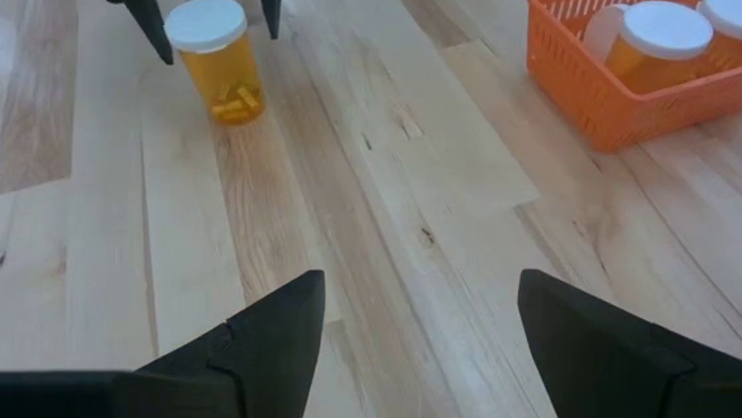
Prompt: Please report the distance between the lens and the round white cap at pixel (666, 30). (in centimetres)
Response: approx. 23 centimetres

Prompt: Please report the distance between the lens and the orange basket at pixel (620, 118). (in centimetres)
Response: approx. 23 centimetres

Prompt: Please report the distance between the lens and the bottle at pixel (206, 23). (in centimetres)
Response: approx. 24 centimetres

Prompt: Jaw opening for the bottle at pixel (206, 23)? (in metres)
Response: approx. 0.04 metres

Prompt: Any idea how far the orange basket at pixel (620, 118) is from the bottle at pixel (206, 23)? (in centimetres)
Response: approx. 23 centimetres

